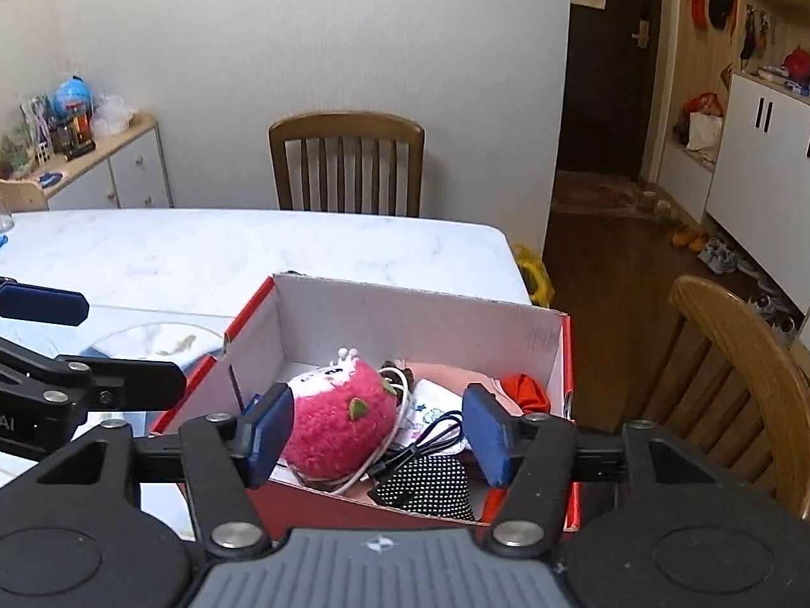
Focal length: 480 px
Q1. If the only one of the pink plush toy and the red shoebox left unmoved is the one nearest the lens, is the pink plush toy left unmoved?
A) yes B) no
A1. A

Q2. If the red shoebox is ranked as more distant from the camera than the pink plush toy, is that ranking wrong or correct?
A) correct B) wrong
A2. A

